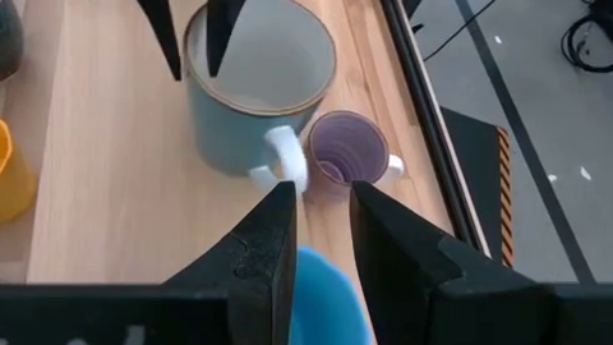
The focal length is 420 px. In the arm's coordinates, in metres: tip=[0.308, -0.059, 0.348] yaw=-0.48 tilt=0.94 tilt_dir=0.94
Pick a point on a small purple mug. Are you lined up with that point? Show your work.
Small purple mug: at (345, 152)
Going straight down, the gripper lands at: (225, 335)
Error right in the picture ≈ 0.119 m
Error up in the picture ≈ 0.190 m
Picture right, in the arm's axes = (cos(yaw), sin(yaw)) = (cos(-0.48), sin(-0.48)) = (0.887, -0.462)
Picture up, in the arm's axes = (-sin(yaw), cos(yaw)) = (0.462, 0.887)
Move = error right × picture right + error up × picture up = 0.119 × (0.887, -0.462) + 0.190 × (0.462, 0.887) = (0.193, 0.114) m
Target = tip + move = (0.308, -0.059) + (0.193, 0.114) = (0.501, 0.055) m
Distance to move = √(0.193² + 0.114²) = 0.224 m
Lined up (within 0.02 m)? 0.224 ≥ 0.02, so no
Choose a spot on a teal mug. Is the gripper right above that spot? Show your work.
Teal mug: at (253, 84)
Going straight down, the gripper lands at: (225, 335)
Error right in the picture ≈ -0.012 m, ignoring height (the point only appears right of the landing spot because of the viewpoint)
Error up in the picture ≈ 0.120 m
Picture right, in the arm's axes = (cos(yaw), sin(yaw)) = (cos(-0.48), sin(-0.48)) = (0.887, -0.462)
Picture up, in the arm's axes = (-sin(yaw), cos(yaw)) = (0.462, 0.887)
Move = error right × picture right + error up × picture up = -0.012 × (0.887, -0.462) + 0.120 × (0.462, 0.887) = (0.045, 0.112) m
Target = tip + move = (0.308, -0.059) + (0.045, 0.112) = (0.353, 0.053) m
Distance to move = √(0.045² + 0.112²) = 0.121 m
Lined up (within 0.02 m)? 0.121 ≥ 0.02, so no
